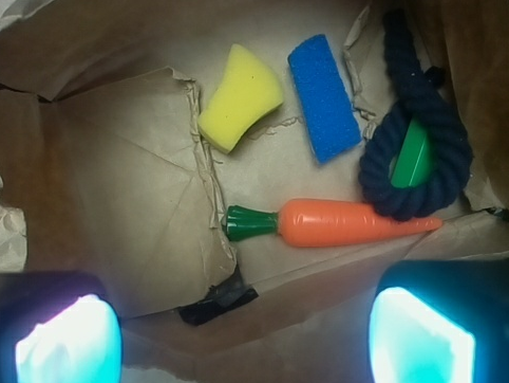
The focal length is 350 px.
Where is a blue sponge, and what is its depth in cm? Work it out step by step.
Pixel: (323, 99)
Edges: (303, 43), (340, 154)
Apparent span = √((340 - 303)² + (154 - 43)²) = 117 px
Physical span ≈ 6.9 cm
Depth = focal length · physical span / apparent span = 350 · 6.9 / 117 = 20.6 cm
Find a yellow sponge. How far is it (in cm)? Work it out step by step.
Pixel: (241, 99)
Edges: (220, 151), (262, 63)
Apparent span = √((262 - 220)² + (151 - 63)²) = 98 px
Physical span ≈ 5.6 cm
Depth = focal length · physical span / apparent span = 350 · 5.6 / 98 = 20.0 cm
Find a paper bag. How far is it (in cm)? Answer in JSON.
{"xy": [111, 179], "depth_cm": 22.9}
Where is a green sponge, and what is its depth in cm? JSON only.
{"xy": [411, 157], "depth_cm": 19.4}
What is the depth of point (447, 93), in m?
0.199
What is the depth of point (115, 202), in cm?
22.8
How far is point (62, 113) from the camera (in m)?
0.229
